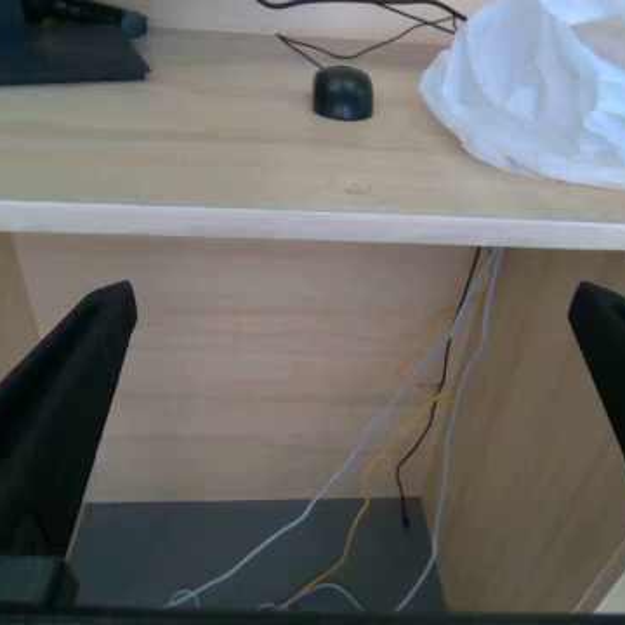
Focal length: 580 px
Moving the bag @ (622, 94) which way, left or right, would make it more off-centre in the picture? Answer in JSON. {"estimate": "right"}
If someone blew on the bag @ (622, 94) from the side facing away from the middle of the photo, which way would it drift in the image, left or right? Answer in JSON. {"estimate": "left"}
